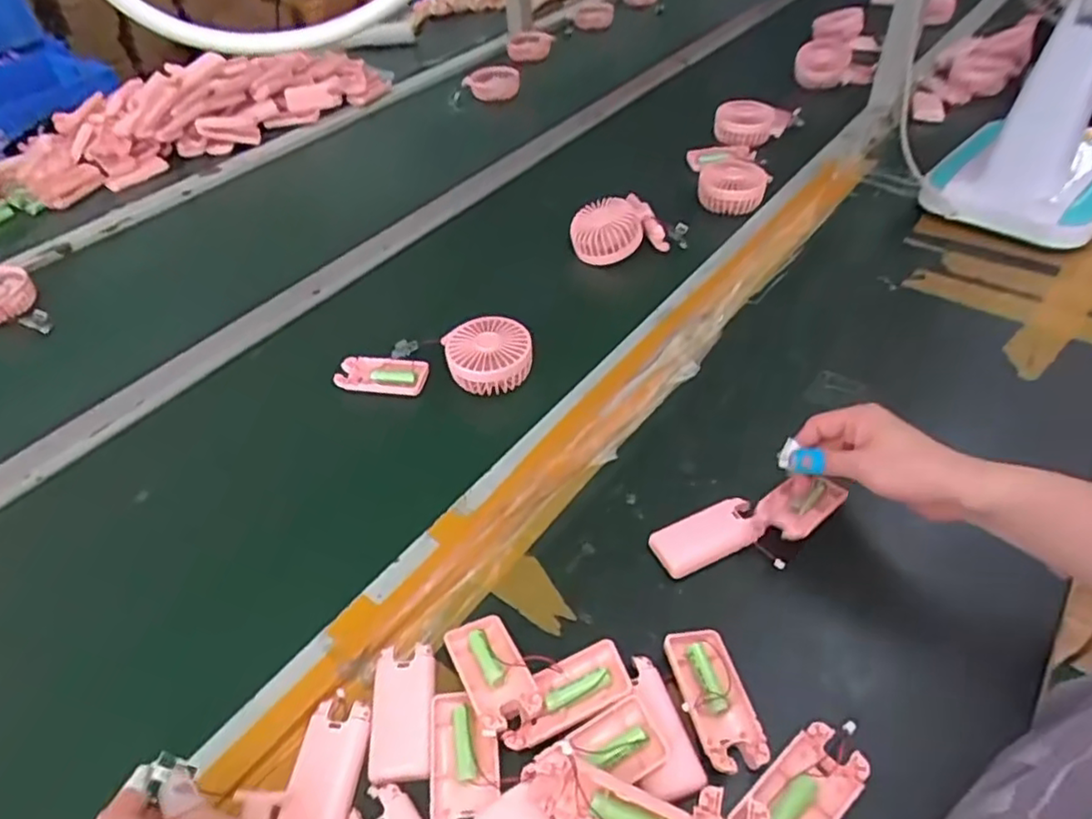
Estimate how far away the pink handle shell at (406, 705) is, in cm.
47.5
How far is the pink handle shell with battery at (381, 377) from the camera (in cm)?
71.0
